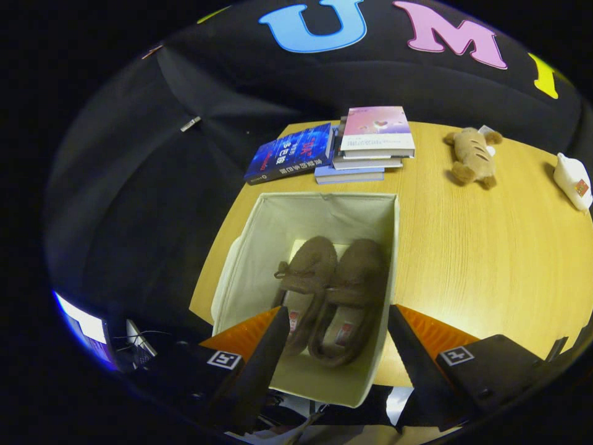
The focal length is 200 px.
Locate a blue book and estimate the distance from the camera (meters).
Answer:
[291, 155], 0.505 meters

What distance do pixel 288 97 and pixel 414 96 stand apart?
18.39 inches

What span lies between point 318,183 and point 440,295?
393mm

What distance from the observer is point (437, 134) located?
1.491 feet

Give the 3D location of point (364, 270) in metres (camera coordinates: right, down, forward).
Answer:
(0.095, 0.079, 0.272)

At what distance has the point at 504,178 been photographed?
0.957 feet

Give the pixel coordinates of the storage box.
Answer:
(248,259)

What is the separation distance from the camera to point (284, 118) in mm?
772

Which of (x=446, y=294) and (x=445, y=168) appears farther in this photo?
(x=445, y=168)

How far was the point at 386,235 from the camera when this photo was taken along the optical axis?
0.916 feet

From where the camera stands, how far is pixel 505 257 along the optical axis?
22.4cm

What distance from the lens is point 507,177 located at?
28.9 centimetres

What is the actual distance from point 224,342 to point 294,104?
85.5 centimetres

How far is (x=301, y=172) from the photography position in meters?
0.54

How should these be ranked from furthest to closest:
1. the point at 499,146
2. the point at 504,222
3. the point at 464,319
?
1. the point at 499,146
2. the point at 504,222
3. the point at 464,319

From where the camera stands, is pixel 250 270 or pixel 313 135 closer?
pixel 250 270

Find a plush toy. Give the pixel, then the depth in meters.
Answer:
(471, 157), 0.305 meters

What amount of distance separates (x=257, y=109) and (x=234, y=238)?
640mm

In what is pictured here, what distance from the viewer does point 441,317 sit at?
0.780ft

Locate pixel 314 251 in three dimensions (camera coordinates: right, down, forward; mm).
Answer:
(29, 55, 331)
